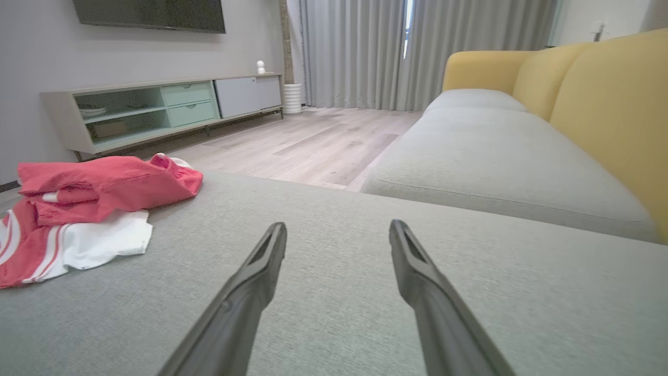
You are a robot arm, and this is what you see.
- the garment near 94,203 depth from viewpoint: 325 millimeters
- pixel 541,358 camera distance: 169 millimeters
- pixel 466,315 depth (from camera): 65 millimeters
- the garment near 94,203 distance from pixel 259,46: 3248 millimeters
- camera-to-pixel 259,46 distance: 2925 millimeters
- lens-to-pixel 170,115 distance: 1883 millimeters
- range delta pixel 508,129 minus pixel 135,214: 481 millimeters
